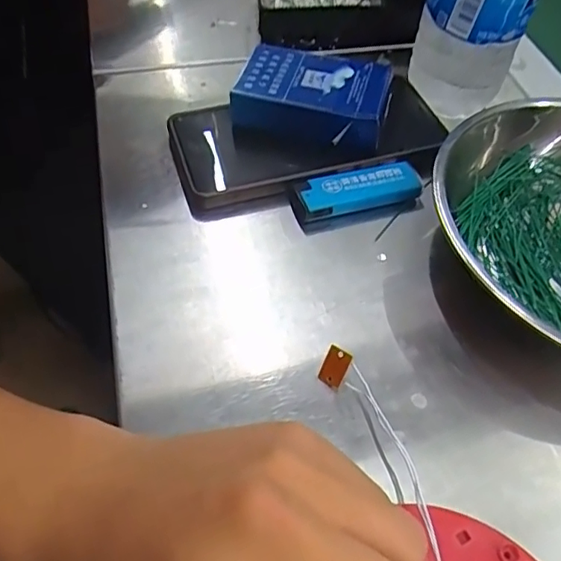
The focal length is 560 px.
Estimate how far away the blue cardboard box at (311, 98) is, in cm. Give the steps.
Endpoints: (233, 86), (385, 110)
Actual size ≈ 9.6 cm
Size in pixels = √((385 - 233)² + (110 - 86)²) = 154 px
Distance = focal length · actual size / size in pixels = 560 · 9.6 / 154 = 34.9 cm
